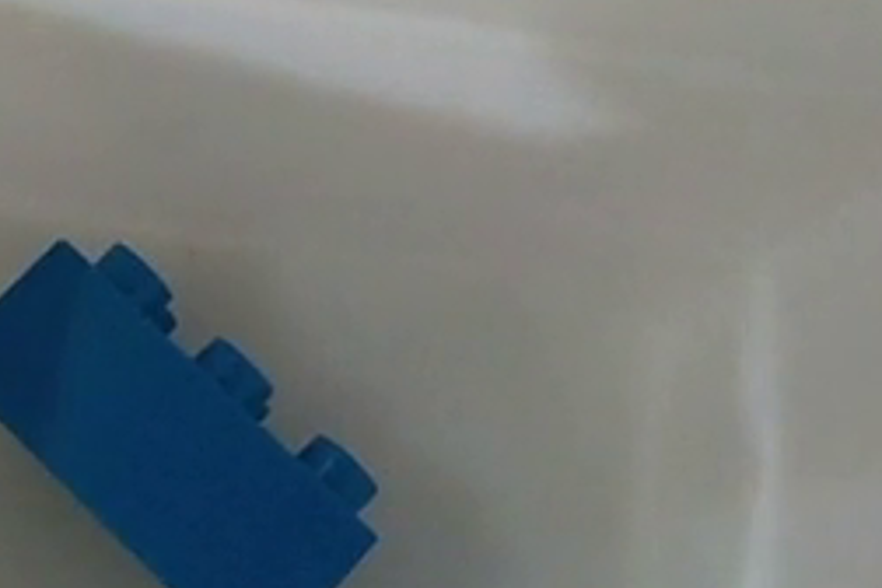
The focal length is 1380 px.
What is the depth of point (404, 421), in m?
0.180
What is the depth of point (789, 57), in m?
0.110
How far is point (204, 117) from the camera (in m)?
0.132
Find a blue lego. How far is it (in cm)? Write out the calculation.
Position in the image: (246, 526)
Edge pixels: (97, 516), (246, 359)
Span in the image = √((246 - 97)² + (516 - 359)²) = 216 px
Physical span ≈ 2.4 cm
Distance from the camera = focal length · physical span / span in the image = 1380 · 2.4 / 216 = 15.3 cm
